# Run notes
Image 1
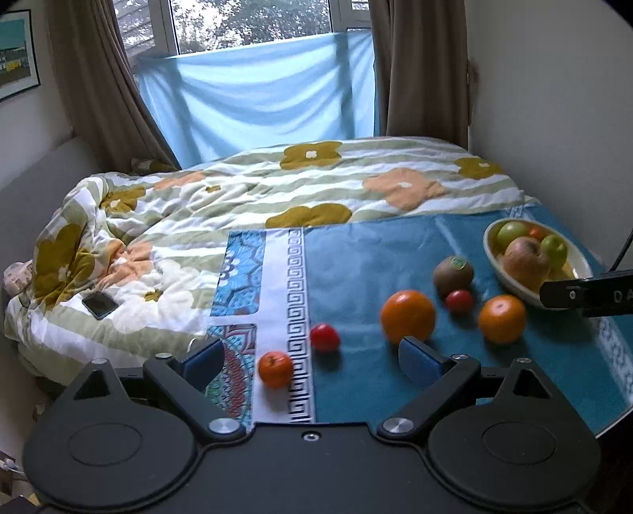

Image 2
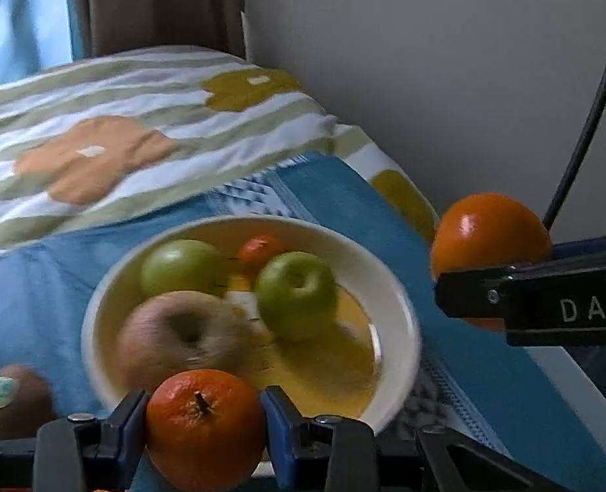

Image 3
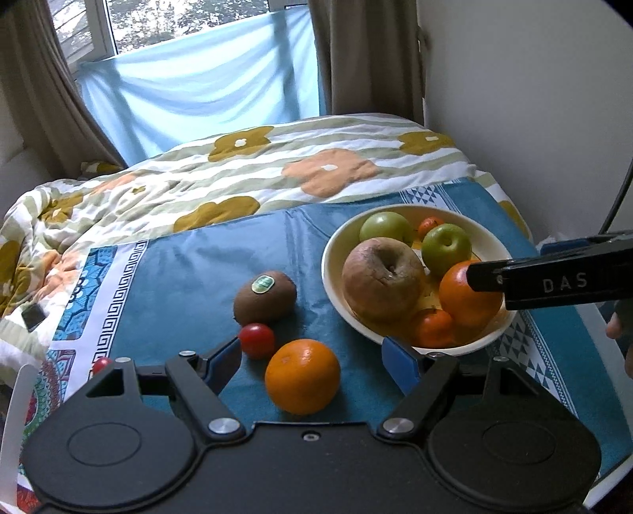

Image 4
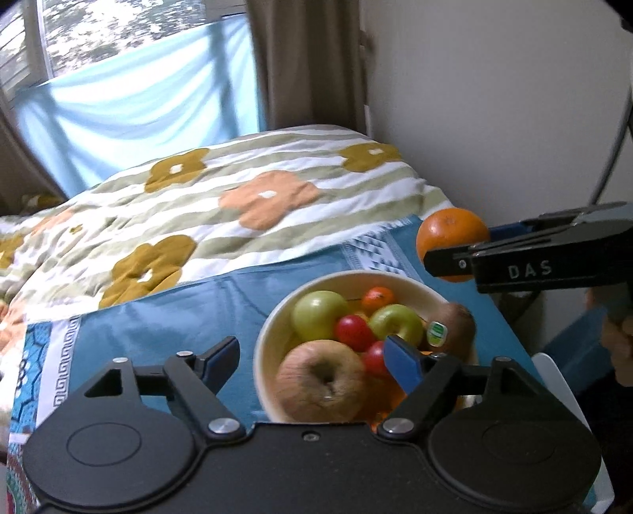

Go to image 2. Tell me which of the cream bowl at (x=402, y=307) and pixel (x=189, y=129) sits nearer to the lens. the cream bowl at (x=402, y=307)
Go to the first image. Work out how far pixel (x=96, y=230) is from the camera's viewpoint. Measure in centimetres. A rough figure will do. 83 cm
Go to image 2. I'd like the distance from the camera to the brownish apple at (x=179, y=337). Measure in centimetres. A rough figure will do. 23 cm
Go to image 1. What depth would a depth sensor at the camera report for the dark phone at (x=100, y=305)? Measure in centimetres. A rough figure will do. 69 cm
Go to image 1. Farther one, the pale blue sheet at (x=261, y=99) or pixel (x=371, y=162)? the pale blue sheet at (x=261, y=99)
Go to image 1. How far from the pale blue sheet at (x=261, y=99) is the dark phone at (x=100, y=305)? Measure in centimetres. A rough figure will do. 132 cm
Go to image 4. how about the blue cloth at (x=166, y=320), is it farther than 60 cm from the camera no
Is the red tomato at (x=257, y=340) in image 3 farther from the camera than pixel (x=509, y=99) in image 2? no
